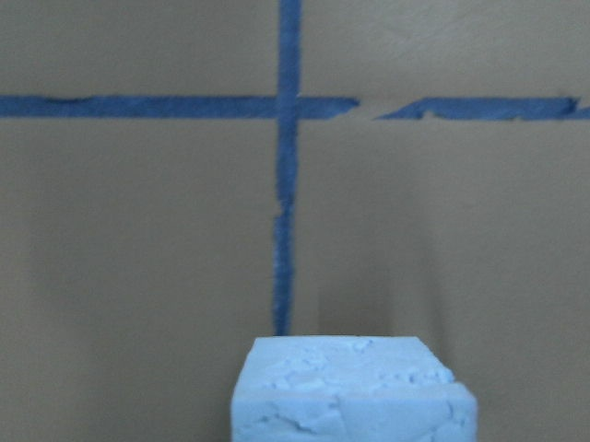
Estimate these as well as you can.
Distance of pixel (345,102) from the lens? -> The depth is 19.2 centimetres.
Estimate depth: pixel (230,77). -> About 19.2 centimetres from the camera.
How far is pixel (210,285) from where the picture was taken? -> 19.2 centimetres.
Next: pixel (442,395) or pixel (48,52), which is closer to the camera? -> It's pixel (442,395).
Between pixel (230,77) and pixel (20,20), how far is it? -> My estimate is 10.0 centimetres.
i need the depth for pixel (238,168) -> The depth is 19.2 centimetres.
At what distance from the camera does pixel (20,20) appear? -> Close to 19.3 centimetres.
